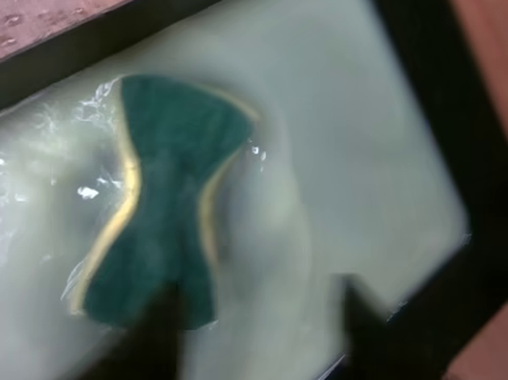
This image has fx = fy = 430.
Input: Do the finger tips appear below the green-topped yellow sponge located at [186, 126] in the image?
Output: Yes.
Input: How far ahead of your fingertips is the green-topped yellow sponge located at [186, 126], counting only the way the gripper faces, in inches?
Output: Looks like 2.4 inches.
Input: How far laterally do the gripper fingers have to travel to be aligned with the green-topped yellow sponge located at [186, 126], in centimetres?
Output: Should be 2.4 centimetres to the left.
